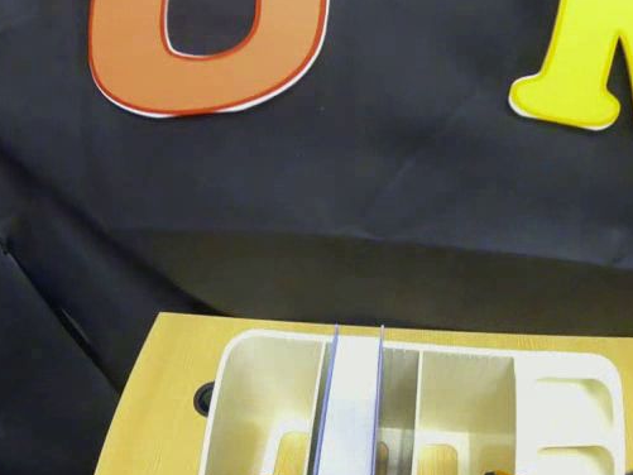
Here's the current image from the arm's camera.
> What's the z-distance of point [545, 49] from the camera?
24.8 centimetres
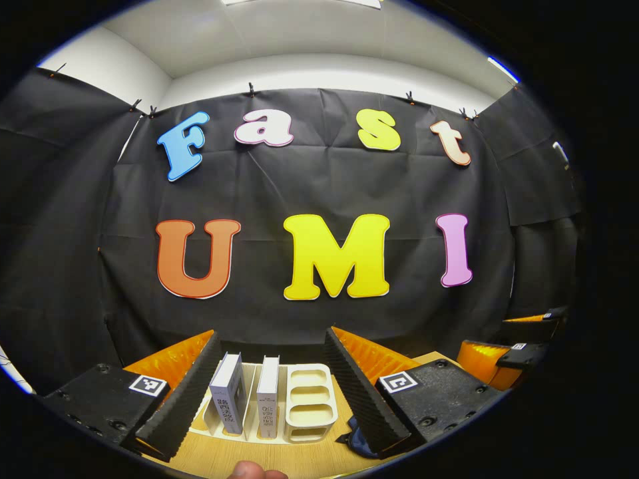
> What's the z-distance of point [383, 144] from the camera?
69.1 centimetres
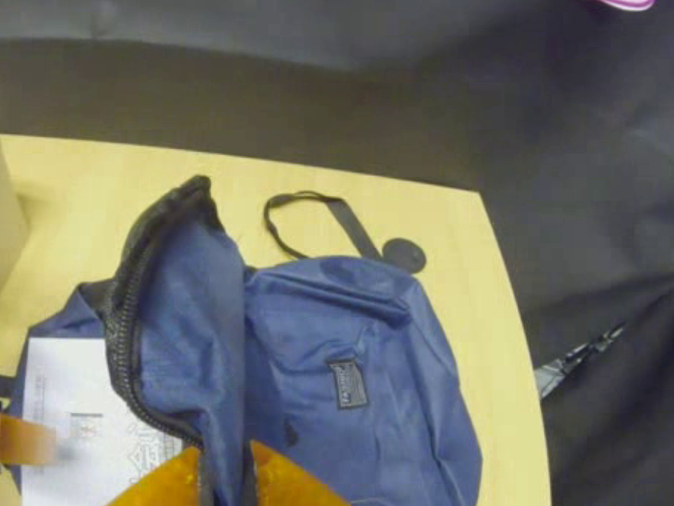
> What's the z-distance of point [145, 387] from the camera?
13.0 centimetres
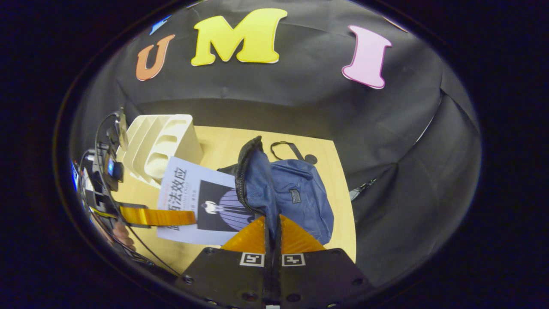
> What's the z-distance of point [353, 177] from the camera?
74.5 centimetres
